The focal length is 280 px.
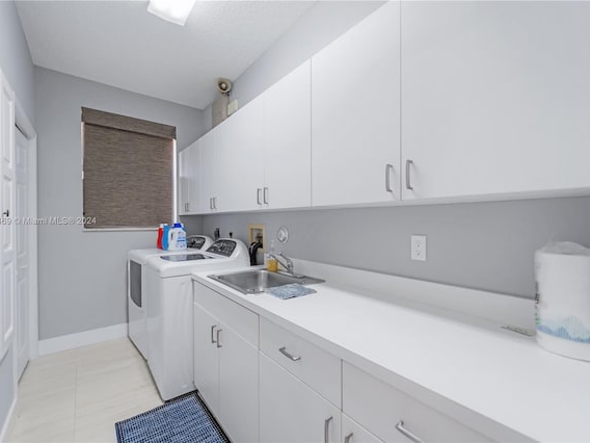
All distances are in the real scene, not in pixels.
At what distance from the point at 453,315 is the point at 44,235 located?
10.8 ft

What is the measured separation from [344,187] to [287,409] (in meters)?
0.92

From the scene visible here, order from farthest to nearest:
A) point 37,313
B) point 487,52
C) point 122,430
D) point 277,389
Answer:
point 37,313 → point 122,430 → point 277,389 → point 487,52

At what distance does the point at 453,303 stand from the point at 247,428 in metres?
1.09

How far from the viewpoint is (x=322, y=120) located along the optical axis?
135 cm

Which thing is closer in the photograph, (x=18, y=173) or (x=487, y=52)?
(x=487, y=52)

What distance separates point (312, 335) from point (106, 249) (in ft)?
9.17

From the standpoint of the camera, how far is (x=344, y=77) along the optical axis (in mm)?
1240

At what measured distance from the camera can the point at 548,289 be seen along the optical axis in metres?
0.80

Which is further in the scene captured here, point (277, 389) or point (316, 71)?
point (316, 71)

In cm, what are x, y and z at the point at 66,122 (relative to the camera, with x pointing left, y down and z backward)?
(218, -95, -267)

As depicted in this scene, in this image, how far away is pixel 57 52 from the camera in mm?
2335

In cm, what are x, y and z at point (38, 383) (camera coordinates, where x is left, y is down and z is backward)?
(195, 123, -213)

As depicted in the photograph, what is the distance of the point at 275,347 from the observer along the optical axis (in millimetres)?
1133

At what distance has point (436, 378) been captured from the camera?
2.20 feet

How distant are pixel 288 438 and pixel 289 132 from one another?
1.40m

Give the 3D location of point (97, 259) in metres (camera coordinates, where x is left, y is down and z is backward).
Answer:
(2.01, 0.39, -2.84)

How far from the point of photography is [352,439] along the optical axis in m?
0.81

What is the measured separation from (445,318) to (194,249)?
2532 millimetres

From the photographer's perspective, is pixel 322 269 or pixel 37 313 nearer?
pixel 322 269

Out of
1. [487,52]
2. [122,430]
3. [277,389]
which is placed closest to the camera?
[487,52]

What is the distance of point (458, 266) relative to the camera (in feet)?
3.77

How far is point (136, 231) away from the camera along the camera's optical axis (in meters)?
3.05
